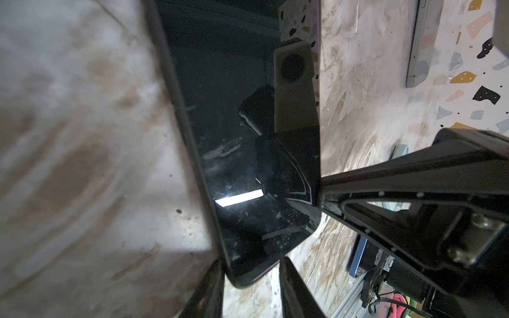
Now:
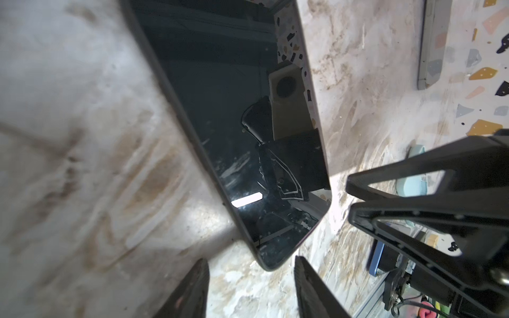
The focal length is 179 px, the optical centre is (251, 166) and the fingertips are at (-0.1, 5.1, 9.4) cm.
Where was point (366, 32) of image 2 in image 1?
[360, 14]
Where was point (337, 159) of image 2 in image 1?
[323, 157]
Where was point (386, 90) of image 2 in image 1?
[377, 84]
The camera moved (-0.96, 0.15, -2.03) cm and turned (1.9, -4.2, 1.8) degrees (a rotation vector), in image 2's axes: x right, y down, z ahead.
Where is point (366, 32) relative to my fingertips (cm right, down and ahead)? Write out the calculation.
Same point in image 1: (360, 14)
Lens distortion: small
Without the rotation = (360, 14) rotated by (-1.9, 4.2, -1.8) degrees = (370, 14)
Disparity in y = 14 - 32 = -18 px
Pixels from centre = 14 - 166 = -152 px
Depth = (focal length × move down - pixels from centre × move ahead) / disparity = (179 × 0.15 - (-152) × (-2.03)) / (-18) = (26.85 - 308.56) / (-18) = -281.71 / (-18) = 15.7 cm
Right of the camera ≈ 10.1 cm
Down from the camera ≈ -11.0 cm
From the fingertips = (right, down, depth) - fingertips = (10.1, -11.0, 15.7) - (-0.1, 5.1, 9.4) = (10.2, -16.1, 6.3) cm
Would closing now pinch that exact spot? no
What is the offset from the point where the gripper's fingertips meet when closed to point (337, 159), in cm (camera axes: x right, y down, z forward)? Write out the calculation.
Same point in image 1: (323, 157)
Lens distortion: small
Without the rotation = (323, 157) rotated by (-1.9, 4.2, -1.8) degrees = (338, 160)
Disparity in x = 338 - 337 = 1 px, too small to triangulate
Depth ≈ 15.6 cm
Right of the camera = (x - centre x) × depth / focal length = (337 - 251) × 15.6 / 179 = 7.5 cm
Down from the camera = (y - centre y) × depth / focal length = (159 - 166) × 15.6 / 179 = -0.6 cm
From the fingertips = (right, down, depth) - fingertips = (7.5, -0.6, 15.6) - (-0.1, 5.1, 9.4) = (7.6, -5.7, 6.2) cm
Would closing now pinch that exact spot? no
